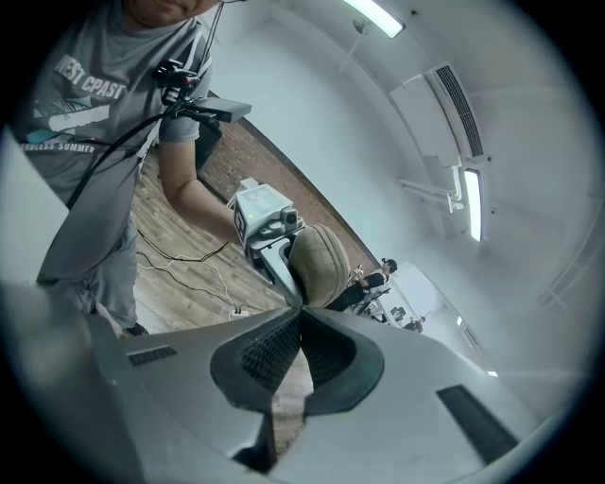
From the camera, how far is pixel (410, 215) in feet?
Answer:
I'd say 10.2 feet.
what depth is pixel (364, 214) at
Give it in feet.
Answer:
Somewhere near 10.1 feet.
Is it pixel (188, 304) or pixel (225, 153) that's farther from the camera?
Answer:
Pixel (225, 153), by depth.
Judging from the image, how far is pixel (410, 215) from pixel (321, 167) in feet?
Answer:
Looks like 8.4 feet.
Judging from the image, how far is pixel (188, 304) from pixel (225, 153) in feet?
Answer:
Roughly 8.8 feet.
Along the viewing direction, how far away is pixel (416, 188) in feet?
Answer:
It's roughly 7.7 feet from the lens.
